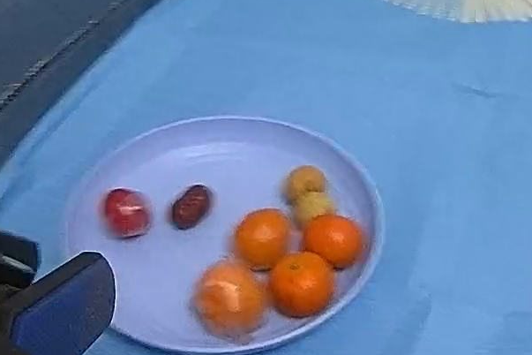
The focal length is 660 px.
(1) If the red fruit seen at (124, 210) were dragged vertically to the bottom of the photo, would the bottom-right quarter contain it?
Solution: no
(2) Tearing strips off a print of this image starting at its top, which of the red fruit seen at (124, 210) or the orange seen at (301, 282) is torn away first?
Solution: the red fruit
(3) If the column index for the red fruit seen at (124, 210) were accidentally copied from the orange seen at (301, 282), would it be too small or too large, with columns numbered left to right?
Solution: too large
